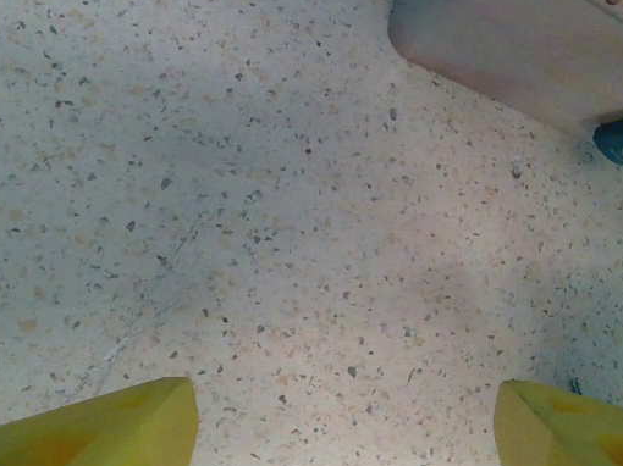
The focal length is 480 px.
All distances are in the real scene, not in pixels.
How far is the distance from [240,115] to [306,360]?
0.311ft

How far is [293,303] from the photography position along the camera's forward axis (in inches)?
6.98

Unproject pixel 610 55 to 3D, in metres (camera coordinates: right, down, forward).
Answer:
(0.105, -0.062, 0.159)

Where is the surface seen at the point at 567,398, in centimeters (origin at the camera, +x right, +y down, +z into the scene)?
(4.4, 2.8, 7.9)

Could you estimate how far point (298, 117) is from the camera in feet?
0.610

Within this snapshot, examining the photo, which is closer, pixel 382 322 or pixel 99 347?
pixel 99 347

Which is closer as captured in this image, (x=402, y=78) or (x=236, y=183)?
(x=236, y=183)

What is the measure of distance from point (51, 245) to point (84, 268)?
1.3 cm

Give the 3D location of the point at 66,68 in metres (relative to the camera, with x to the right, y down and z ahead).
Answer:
(-0.084, -0.056, 0.166)

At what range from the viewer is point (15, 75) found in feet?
0.531

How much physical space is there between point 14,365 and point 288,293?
9.0 centimetres

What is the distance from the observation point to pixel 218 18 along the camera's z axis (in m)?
0.182

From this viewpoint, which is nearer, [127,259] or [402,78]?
[127,259]

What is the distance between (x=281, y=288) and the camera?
17.7 cm

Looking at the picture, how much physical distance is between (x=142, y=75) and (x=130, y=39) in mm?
14

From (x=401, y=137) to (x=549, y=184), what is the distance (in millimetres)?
78

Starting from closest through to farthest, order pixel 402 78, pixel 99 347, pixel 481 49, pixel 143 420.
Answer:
pixel 143 420 → pixel 99 347 → pixel 481 49 → pixel 402 78

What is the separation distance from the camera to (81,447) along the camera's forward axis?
7.5 centimetres

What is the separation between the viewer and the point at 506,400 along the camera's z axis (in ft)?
0.286

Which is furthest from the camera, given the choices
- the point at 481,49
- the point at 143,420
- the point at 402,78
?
the point at 402,78

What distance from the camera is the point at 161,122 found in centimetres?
17.2

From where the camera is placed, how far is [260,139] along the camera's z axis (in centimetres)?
18.1

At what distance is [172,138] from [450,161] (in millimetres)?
113
